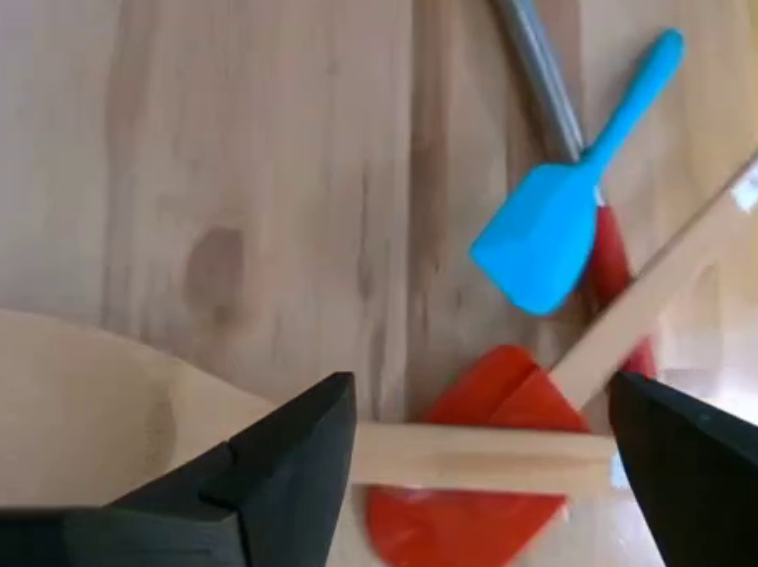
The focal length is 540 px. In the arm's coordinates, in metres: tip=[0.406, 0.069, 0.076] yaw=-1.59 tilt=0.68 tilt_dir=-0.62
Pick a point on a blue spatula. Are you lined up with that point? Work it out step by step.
Blue spatula: at (554, 216)
Going straight down, the gripper lands at: (368, 394)
Error right in the picture ≈ 0.055 m
Error up in the picture ≈ 0.061 m
Picture right, in the arm's axes = (cos(yaw), sin(yaw)) = (cos(-1.59), sin(-1.59)) = (-0.019, -1.000)
Picture up, in the arm's axes = (-sin(yaw), cos(yaw)) = (1.000, -0.019)
Move = error right × picture right + error up × picture up = 0.055 × (-0.019, -1.000) + 0.061 × (1.000, -0.019) = (0.060, -0.056) m
Goal = tip + move = (0.406, 0.069) + (0.060, -0.056) = (0.466, 0.013) m
Distance to move = √(0.060² + (-0.056)²) = 0.082 m
Lined up (within 0.02 m)? 0.082 ≥ 0.02, so no
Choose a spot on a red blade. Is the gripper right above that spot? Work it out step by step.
Red blade: at (471, 496)
Going straight down, the gripper lands at: (368, 394)
Error right in the picture ≈ 0.033 m
Error up in the picture ≈ -0.034 m
Picture right, in the arm's axes = (cos(yaw), sin(yaw)) = (cos(-1.59), sin(-1.59)) = (-0.019, -1.000)
Picture up, in the arm's axes = (-sin(yaw), cos(yaw)) = (1.000, -0.019)
Move = error right × picture right + error up × picture up = 0.033 × (-0.019, -1.000) + (-0.034) × (1.000, -0.019) = (-0.035, -0.032) m
Goal = tip + move = (0.406, 0.069) + (-0.035, -0.032) = (0.371, 0.037) m
Distance to move = √((-0.035)² + (-0.032)²) = 0.047 m
Lined up (within 0.02 m)? 0.047 ≥ 0.02, so no
